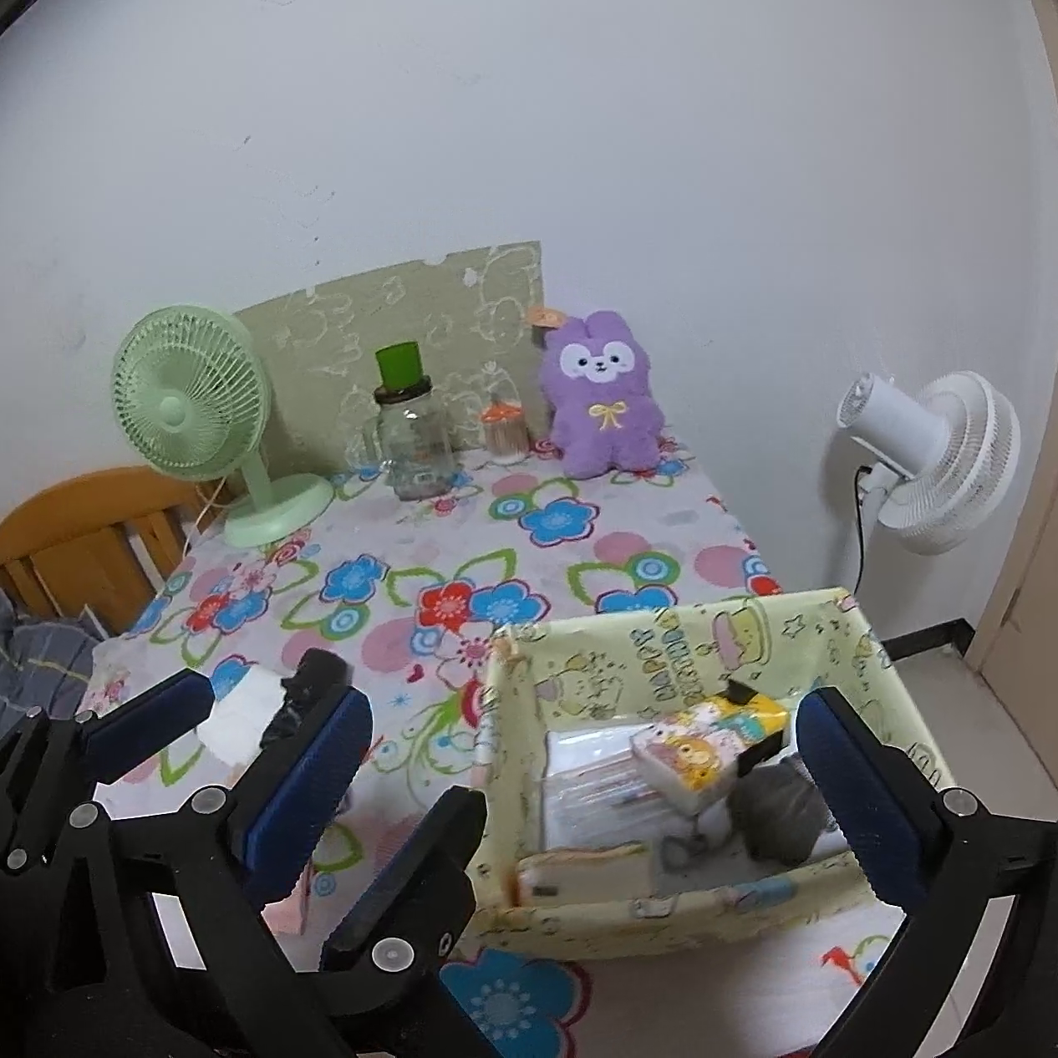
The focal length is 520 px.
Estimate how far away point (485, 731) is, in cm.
20.8
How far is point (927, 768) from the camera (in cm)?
16.7
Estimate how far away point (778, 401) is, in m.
0.74
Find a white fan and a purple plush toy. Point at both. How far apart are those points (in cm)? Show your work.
White fan: at (946, 445), depth ~ 57.4 cm
Purple plush toy: at (593, 369), depth ~ 58.9 cm
Difference across the image ~ 49.5 cm
Depth difference = 58.9 - 57.4 = 1.5 cm
Total distance = sqrt(difference across the image**2 + depth difference**2) = sqrt(49.5**2 + 1.5**2) = 49.5 cm
